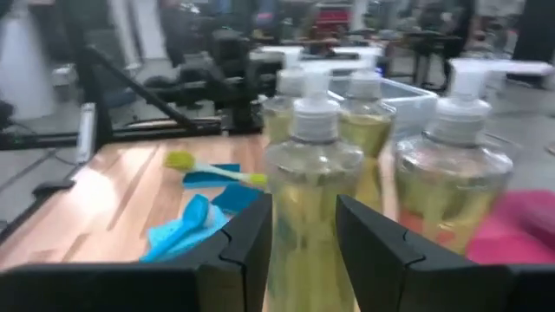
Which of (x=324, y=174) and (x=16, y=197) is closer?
(x=324, y=174)

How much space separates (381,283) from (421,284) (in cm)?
1.8

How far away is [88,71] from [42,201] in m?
0.335

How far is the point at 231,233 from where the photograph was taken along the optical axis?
7.2 cm

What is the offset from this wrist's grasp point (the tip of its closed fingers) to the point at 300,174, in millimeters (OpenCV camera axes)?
(3, -8, 55)

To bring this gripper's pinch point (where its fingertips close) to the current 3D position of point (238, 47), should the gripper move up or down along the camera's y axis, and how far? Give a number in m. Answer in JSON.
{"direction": "up", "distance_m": 0.243}

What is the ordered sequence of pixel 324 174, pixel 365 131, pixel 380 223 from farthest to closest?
pixel 365 131, pixel 324 174, pixel 380 223

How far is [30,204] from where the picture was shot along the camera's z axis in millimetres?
492

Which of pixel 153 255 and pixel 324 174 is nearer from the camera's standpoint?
pixel 324 174

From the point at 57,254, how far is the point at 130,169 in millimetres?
244

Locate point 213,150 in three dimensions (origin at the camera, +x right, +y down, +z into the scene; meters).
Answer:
(-0.153, -0.016, 0.678)

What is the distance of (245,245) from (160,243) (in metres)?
0.355

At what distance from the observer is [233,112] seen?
0.752 meters

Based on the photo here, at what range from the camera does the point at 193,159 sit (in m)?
0.546

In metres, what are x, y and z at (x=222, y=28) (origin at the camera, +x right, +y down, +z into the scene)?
(-0.110, -0.258, 0.559)

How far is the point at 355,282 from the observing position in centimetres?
8.6

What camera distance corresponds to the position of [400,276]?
0.061m

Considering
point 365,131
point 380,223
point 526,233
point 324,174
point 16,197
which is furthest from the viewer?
point 16,197

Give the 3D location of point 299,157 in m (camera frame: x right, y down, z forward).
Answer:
(0.013, 0.000, 0.167)

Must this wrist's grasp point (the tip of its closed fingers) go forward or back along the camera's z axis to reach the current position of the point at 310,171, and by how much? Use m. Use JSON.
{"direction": "forward", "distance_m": 0.054}

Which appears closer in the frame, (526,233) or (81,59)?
(526,233)

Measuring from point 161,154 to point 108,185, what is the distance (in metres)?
0.144

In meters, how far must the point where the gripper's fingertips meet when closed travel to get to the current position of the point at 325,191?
0.060

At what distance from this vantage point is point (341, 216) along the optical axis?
3.83 inches

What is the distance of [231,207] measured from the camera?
1.485 ft

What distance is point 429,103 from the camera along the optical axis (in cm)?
50.5

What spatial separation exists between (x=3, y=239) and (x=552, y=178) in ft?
8.977
